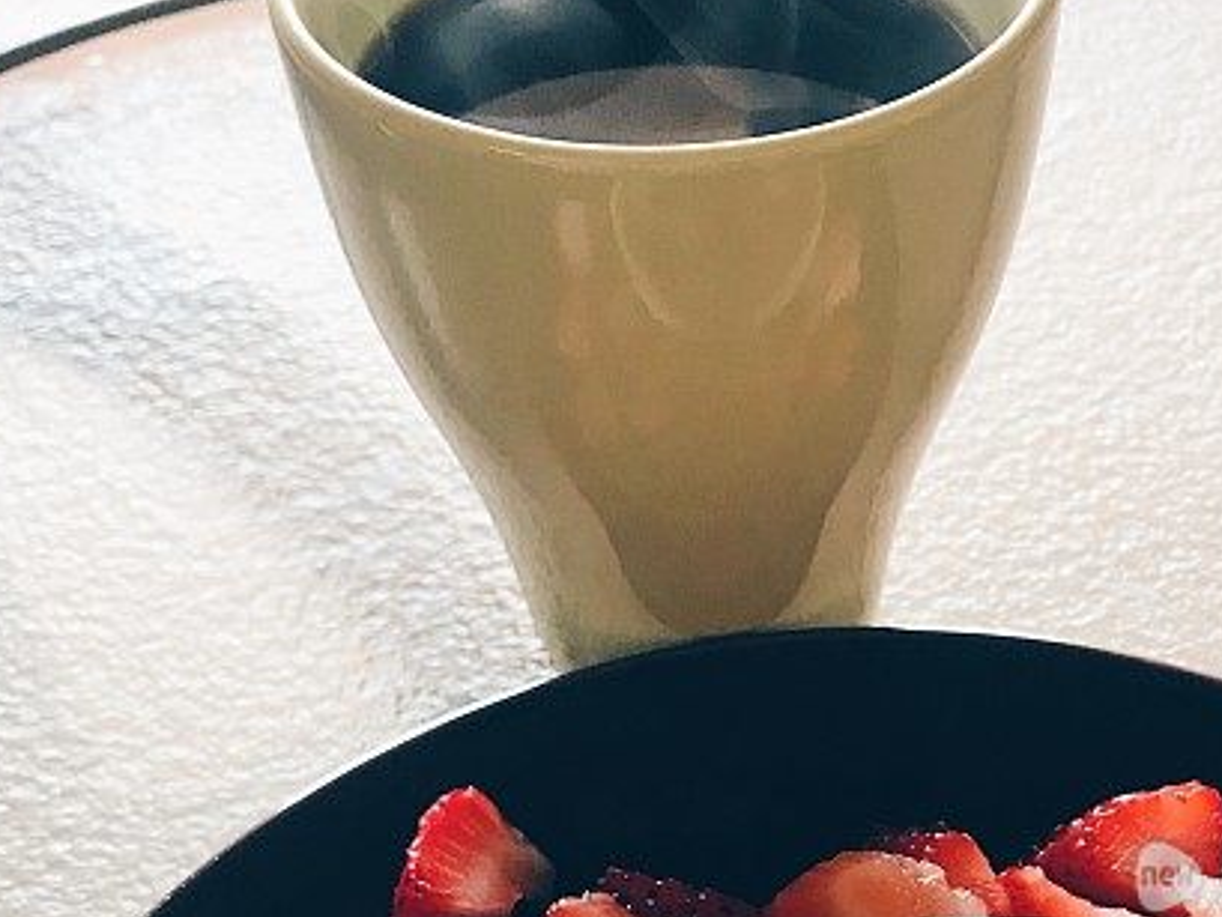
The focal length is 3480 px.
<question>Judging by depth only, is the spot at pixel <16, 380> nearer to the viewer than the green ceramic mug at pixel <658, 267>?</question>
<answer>nope</answer>
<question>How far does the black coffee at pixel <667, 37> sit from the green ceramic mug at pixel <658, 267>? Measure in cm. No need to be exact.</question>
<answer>approximately 5 cm</answer>
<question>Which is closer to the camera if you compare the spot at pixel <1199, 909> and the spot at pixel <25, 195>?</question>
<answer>the spot at pixel <1199, 909></answer>
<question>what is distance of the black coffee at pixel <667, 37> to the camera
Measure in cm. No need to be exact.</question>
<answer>approximately 39 cm</answer>
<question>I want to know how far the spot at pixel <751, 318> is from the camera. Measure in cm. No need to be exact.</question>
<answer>approximately 36 cm</answer>
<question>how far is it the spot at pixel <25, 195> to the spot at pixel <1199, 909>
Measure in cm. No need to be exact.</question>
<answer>approximately 22 cm</answer>
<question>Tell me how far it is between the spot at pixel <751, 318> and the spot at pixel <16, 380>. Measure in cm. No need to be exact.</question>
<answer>approximately 15 cm</answer>
